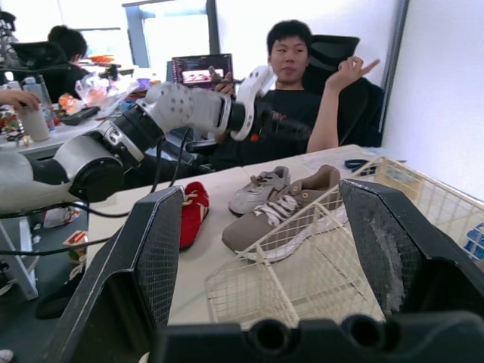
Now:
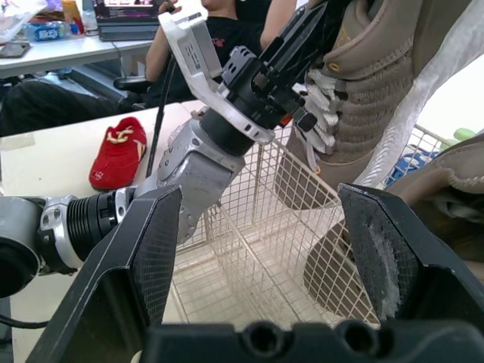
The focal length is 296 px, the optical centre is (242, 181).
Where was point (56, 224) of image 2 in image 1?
hidden
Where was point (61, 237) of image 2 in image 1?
hidden
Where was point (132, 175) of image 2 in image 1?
[194, 235]
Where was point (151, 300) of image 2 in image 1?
on the gripper
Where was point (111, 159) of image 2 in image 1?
hidden
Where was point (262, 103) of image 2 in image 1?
moved
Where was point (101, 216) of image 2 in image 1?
hidden
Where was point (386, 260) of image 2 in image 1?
on the gripper
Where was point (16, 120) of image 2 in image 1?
hidden
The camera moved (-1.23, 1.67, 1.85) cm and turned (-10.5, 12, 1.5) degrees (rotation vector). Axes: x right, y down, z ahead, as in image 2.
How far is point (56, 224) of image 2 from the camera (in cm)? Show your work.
In image 1: hidden, so can't triangulate
Estimated depth ≈ 22.7 cm
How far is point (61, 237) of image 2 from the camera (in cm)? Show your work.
In image 1: hidden, so can't triangulate
Estimated depth ≈ 22.5 cm
